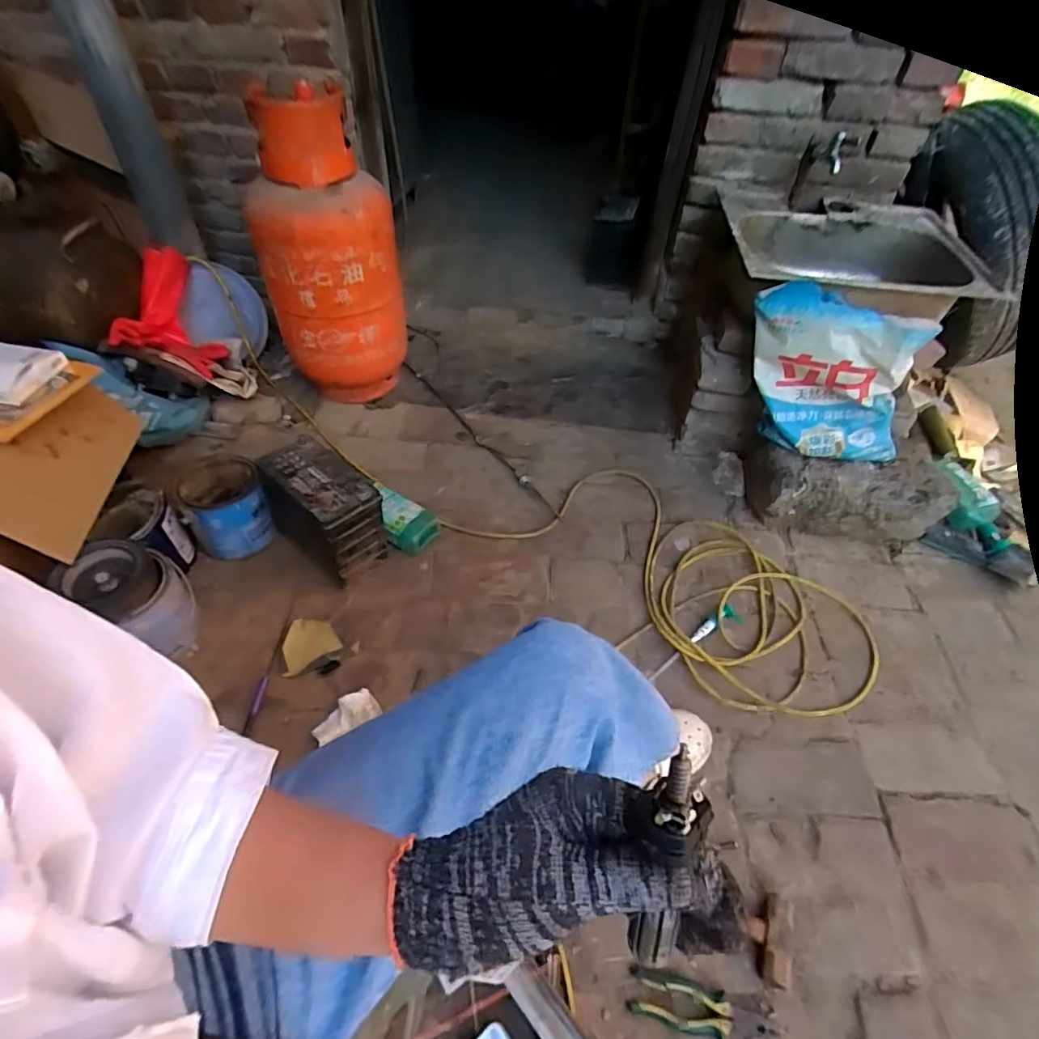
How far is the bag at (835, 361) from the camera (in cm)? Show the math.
Edge pixels: (754, 329), (941, 329)
True size ≈ 37.0 cm
Apparent size = 941 - 754 = 187 px
Focal length ≈ 540 px
Distance from the camera = focal length × true size / apparent size = 540 × 37.0 / 187 = 106.8 cm
